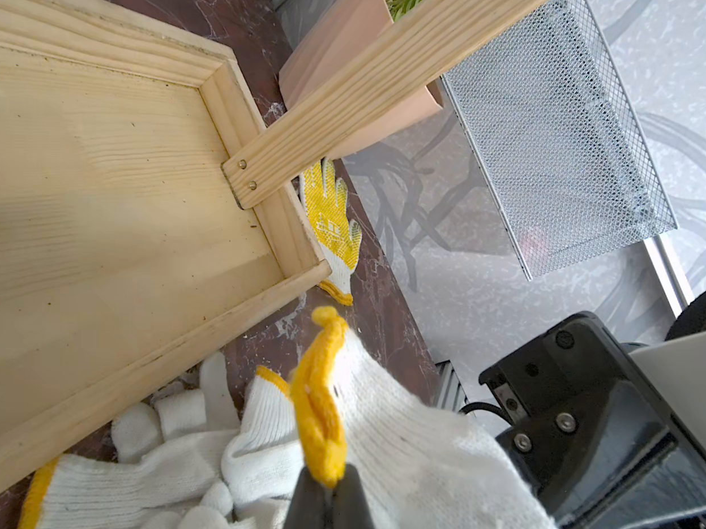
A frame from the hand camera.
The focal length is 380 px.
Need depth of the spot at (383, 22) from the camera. About 17.7 in.
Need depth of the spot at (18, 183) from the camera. About 8.3 in.
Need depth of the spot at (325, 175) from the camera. About 22.4 in.
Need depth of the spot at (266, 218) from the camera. About 15.2 in.
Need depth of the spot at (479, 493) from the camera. About 4.2 in.
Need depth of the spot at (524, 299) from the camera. About 27.1 in.
